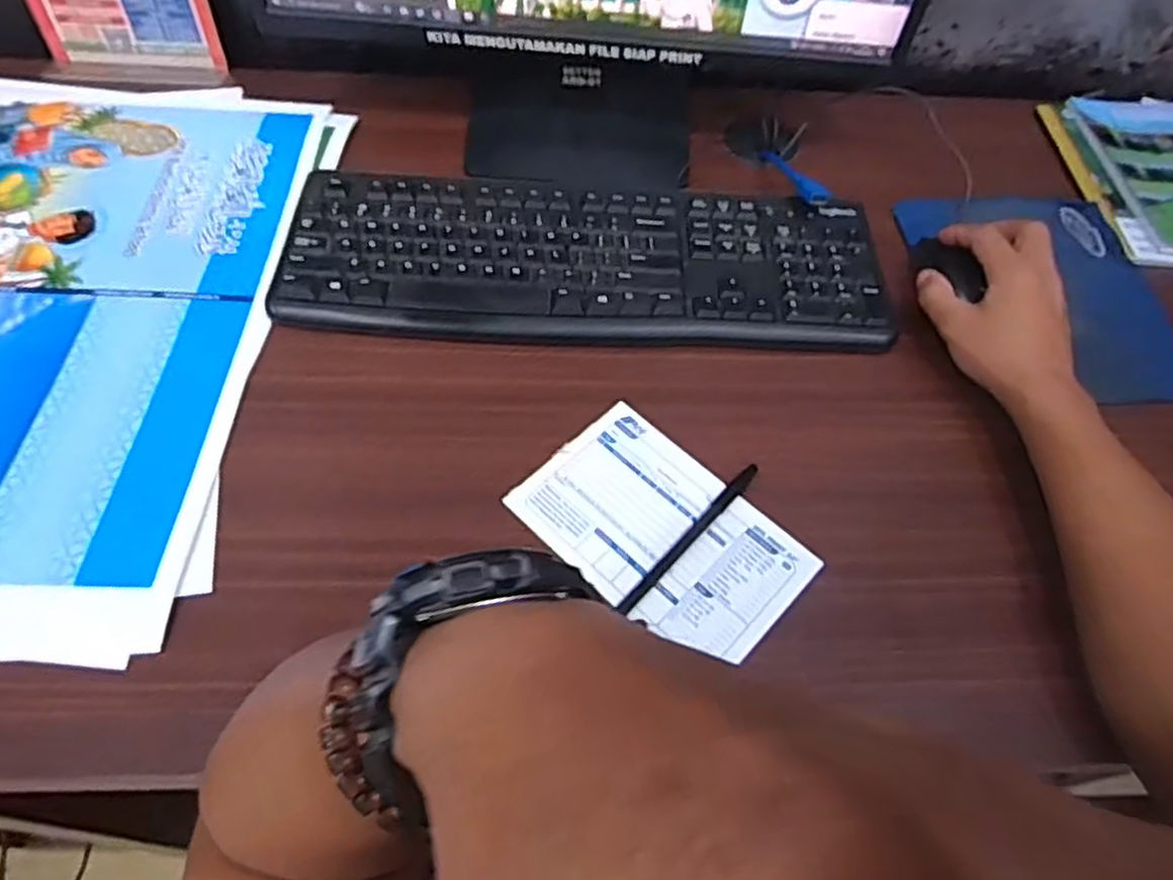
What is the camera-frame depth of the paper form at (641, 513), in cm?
43.4
